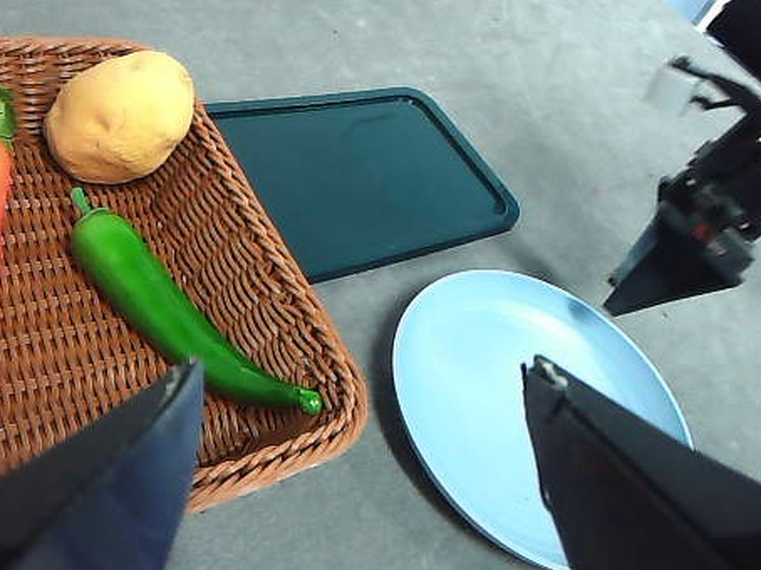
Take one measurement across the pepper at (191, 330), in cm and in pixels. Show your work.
Real span ≈ 13.9 cm
Endpoints: (75, 225), (276, 407)
Span in the image = √((276 - 75)² + (407 - 225)²) = 271 px
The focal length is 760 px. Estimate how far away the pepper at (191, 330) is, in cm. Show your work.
Distance = focal length · real span / span in the image = 760 · 13.9 / 271 = 39.0 cm
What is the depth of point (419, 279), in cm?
52.1
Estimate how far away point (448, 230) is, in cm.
56.1
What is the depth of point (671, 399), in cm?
50.2
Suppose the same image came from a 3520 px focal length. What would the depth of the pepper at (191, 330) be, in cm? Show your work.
Distance = focal length · real span / span in the image = 3520 · 13.9 / 271 = 180.5 cm
